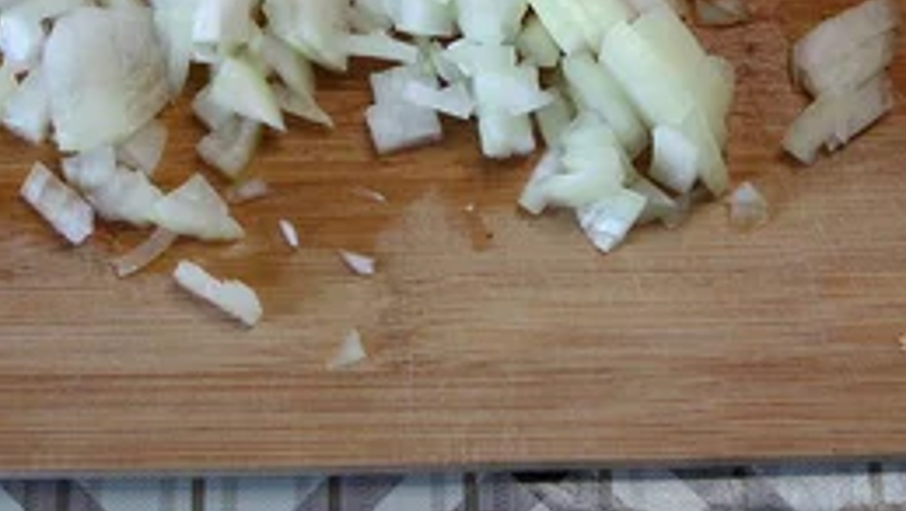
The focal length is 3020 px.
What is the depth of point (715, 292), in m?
0.70
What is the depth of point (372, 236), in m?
0.71
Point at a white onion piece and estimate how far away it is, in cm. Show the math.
Location: (103, 75)
Endpoints: (85, 148), (117, 12)
Span in the image = sqrt((117 - 85)**2 + (148 - 12)**2) = 140 px
True span ~ 3.3 cm
Distance = focal length * true span / span in the image = 3020 * 3.3 / 140 = 71.2 cm
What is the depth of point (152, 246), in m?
0.71
